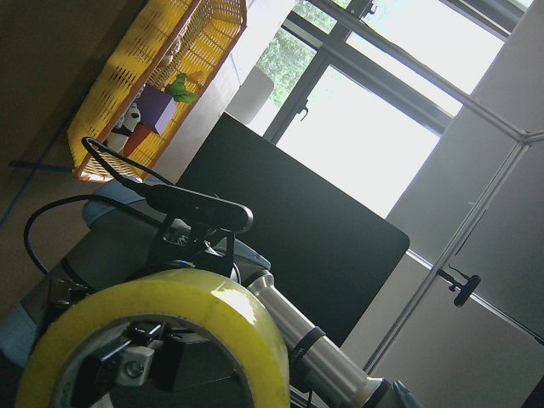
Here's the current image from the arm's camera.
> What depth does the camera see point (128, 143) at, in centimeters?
Maybe 71.9 cm.
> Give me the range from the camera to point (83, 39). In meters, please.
I'd estimate 0.488 m.
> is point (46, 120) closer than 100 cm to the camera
Yes.
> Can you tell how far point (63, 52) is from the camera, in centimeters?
That's 46.9 cm.
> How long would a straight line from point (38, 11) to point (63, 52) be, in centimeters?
Looks like 7.2 cm.
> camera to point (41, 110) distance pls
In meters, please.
That's 0.496 m.
